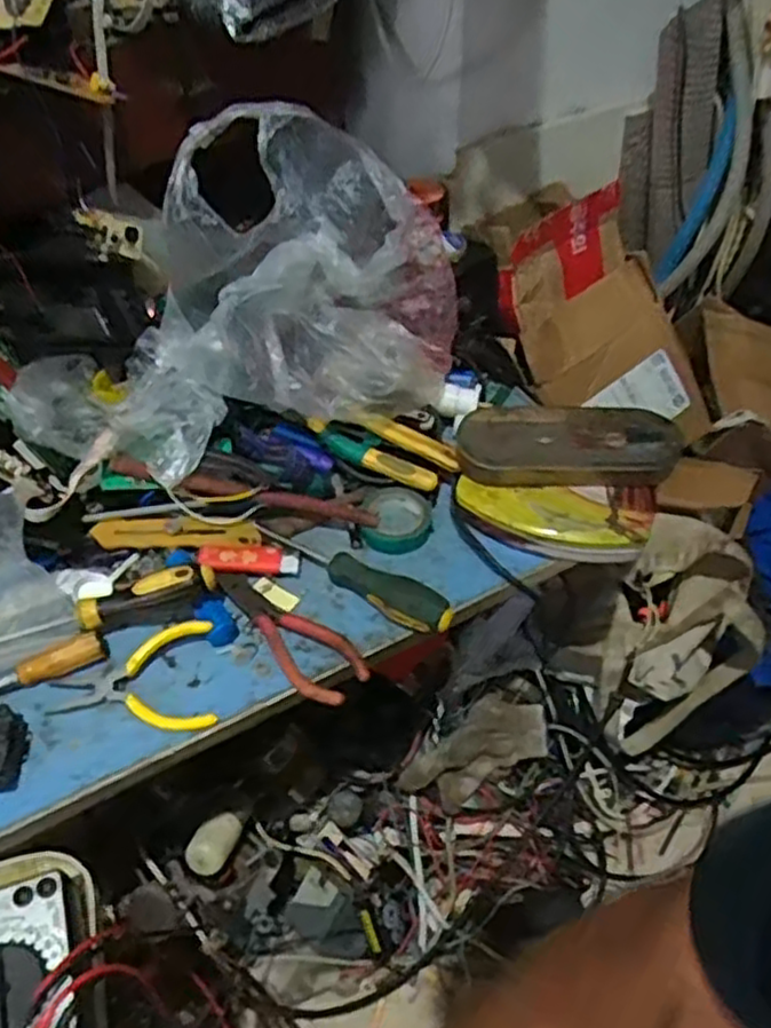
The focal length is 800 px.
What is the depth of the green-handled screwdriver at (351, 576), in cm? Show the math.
Edge pixels: (261, 531), (454, 618)
Actual span across the line of sight: about 16.8 cm
Span in the image = sqrt((454 - 261)^2 + (618 - 531)^2) = 212 px
Depth = focal length * actual span / span in the image = 800 * 16.8 / 212 = 63.4 cm
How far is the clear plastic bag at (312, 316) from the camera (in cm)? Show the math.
Edge pixels: (193, 125), (193, 470)
Actual span across the line of sight: about 27.8 cm
Span in the image = 470 - 125 = 345 px
Depth = focal length * actual span / span in the image = 800 * 27.8 / 345 = 64.5 cm
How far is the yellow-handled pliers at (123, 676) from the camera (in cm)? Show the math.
Edge pixels: (49, 714), (211, 623)
Actual span across the line of sight: about 13.3 cm
Span in the image = sqrt((211 - 49)^2 + (714 - 623)^2) = 186 px
Depth = focal length * actual span / span in the image = 800 * 13.3 / 186 = 57.2 cm
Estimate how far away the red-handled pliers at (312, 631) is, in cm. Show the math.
Edge pixels: (217, 573), (344, 700)
Actual span across the line of sight: about 13.7 cm
Span in the image = sqrt((344 - 217)^2 + (700 - 573)^2) = 180 px
Depth = focal length * actual span / span in the image = 800 * 13.7 / 180 = 60.9 cm
